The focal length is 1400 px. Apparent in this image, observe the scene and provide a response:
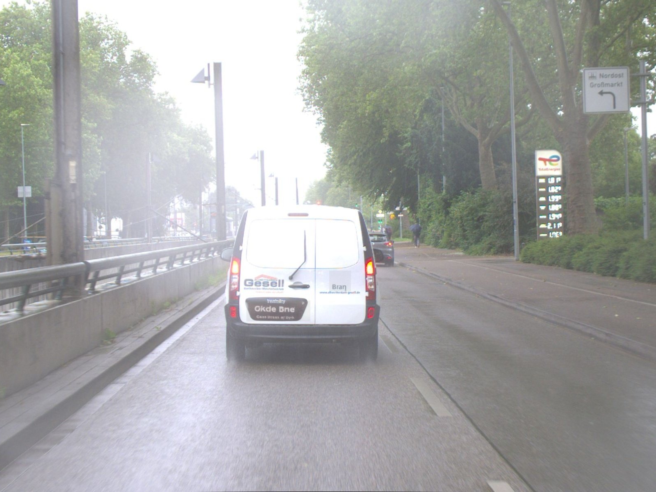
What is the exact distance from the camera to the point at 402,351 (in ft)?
57.2

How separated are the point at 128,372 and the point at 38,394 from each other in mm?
2551

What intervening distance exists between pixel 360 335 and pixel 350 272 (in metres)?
0.67

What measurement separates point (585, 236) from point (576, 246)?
0.46 meters

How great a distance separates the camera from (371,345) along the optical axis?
15.1 m

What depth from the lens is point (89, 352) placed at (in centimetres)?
1486

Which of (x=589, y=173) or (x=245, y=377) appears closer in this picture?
(x=245, y=377)

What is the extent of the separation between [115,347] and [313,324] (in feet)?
8.34

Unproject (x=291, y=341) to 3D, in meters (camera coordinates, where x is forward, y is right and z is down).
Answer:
(15.01, -0.39, 1.02)

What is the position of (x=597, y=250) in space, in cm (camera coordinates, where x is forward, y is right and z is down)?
(4130, 792, 12)

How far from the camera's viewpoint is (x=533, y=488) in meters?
8.34

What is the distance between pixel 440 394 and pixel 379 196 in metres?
2.77

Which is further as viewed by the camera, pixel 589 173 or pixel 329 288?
pixel 589 173

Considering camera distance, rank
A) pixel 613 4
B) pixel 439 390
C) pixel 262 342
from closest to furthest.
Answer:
pixel 439 390 → pixel 262 342 → pixel 613 4

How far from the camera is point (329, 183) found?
15.0 metres

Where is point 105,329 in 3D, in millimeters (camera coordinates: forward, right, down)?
(16094, -2551, 944)

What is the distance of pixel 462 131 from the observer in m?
76.9

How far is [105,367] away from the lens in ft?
46.1

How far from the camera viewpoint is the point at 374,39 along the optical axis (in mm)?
68344

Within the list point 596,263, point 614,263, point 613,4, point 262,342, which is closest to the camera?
point 262,342

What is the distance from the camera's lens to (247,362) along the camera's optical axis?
49.4 ft

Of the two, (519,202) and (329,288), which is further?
(519,202)

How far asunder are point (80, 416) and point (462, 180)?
220ft
